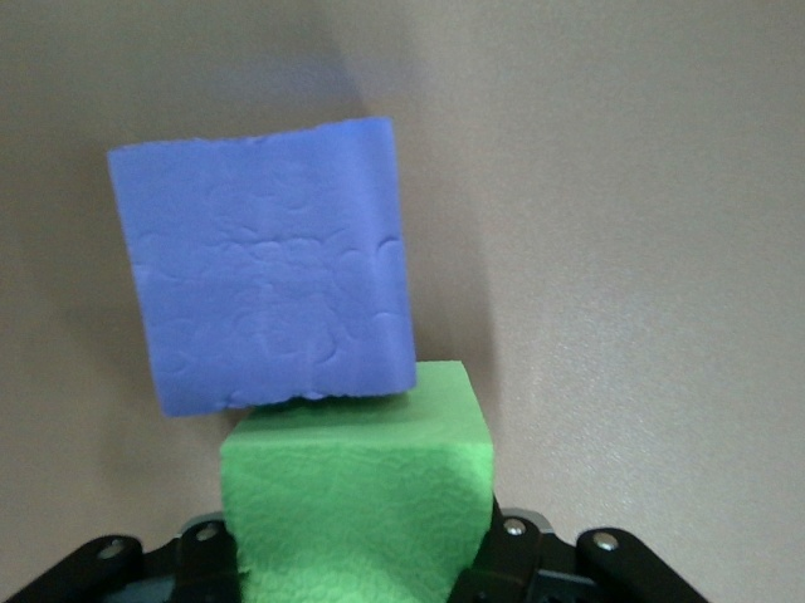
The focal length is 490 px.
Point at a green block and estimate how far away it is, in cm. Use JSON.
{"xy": [359, 496], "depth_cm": 10.5}
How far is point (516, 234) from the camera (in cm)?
16.1
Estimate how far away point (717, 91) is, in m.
0.15
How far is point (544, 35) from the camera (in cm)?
15.1
